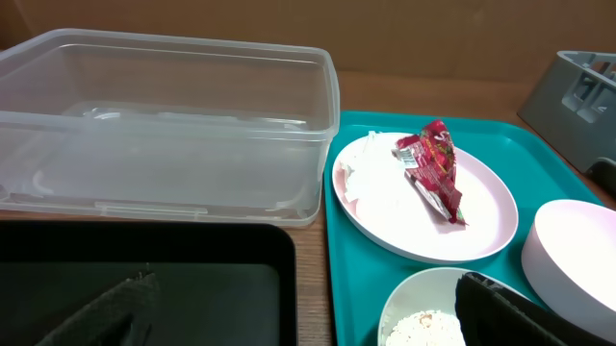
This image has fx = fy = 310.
the plate seen at [392, 215] less than 40 cm from the end effector fingertips
True or false?
=> true
